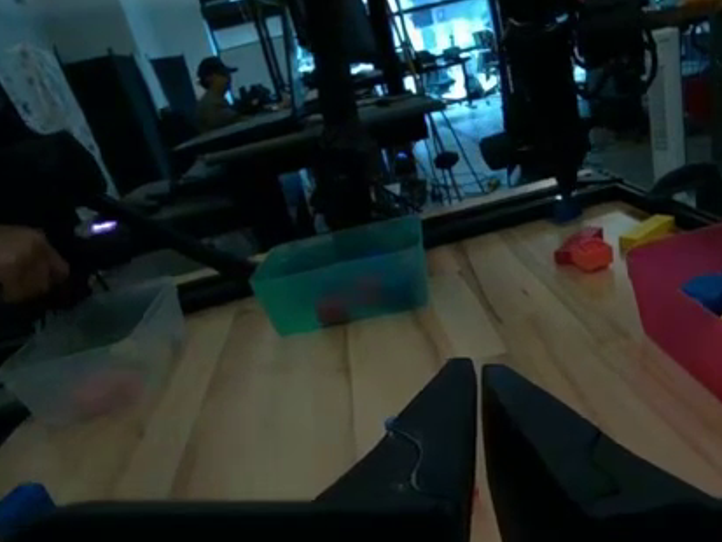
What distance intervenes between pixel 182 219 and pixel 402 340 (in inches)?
26.83

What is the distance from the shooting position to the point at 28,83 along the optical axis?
4.014 meters

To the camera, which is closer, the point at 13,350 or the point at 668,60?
the point at 13,350

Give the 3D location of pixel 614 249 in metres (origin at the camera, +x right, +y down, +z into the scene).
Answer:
(0.278, -0.024, 0.598)

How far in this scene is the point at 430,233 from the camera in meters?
0.765

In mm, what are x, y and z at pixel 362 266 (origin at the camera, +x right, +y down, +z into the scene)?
(4, -4, 578)

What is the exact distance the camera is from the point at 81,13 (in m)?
5.169

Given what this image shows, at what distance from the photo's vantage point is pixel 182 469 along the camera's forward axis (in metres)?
0.443

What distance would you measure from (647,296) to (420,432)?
15.48 inches

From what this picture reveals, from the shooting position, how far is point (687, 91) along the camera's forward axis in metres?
2.898

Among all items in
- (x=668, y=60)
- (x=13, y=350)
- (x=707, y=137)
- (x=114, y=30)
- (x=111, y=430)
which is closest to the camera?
(x=111, y=430)

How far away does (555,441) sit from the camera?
0.069m

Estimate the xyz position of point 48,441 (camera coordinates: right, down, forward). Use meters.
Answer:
(-0.283, 0.156, 0.548)

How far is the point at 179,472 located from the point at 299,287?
0.710 ft

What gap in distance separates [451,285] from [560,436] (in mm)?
560

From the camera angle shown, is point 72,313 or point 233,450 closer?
point 233,450

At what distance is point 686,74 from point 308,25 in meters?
2.931

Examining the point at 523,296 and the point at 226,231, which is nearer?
the point at 523,296

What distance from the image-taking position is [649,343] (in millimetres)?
420

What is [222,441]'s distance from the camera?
18.23 inches

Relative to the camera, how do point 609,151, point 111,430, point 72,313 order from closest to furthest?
point 111,430 → point 72,313 → point 609,151

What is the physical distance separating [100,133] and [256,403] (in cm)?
549.2

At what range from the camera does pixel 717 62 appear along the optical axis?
8.894 ft
